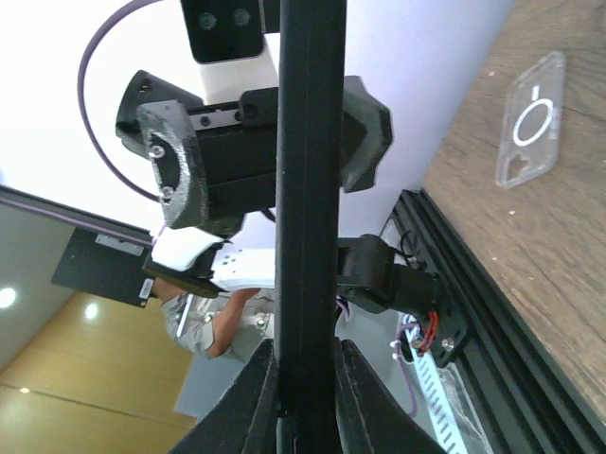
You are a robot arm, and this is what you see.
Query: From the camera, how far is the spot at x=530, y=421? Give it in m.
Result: Approximately 0.307 metres.
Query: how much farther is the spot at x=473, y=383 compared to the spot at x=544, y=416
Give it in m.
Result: Approximately 0.083 metres.
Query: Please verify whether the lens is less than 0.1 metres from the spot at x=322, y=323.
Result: Yes.
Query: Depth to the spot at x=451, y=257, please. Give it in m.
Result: Approximately 0.509 metres.
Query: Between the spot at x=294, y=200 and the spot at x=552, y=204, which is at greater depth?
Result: The spot at x=552, y=204.
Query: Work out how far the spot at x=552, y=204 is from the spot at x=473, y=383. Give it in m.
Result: Approximately 0.198 metres.
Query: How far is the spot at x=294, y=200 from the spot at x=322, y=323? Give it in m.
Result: Approximately 0.025 metres.
